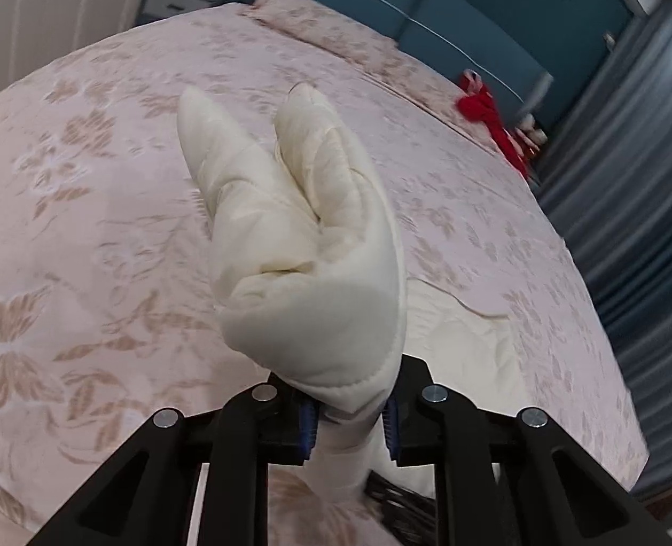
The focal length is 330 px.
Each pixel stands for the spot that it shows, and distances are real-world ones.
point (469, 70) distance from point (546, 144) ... 0.962 m.
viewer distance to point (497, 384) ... 0.410 m.
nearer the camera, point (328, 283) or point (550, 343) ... Point (328, 283).
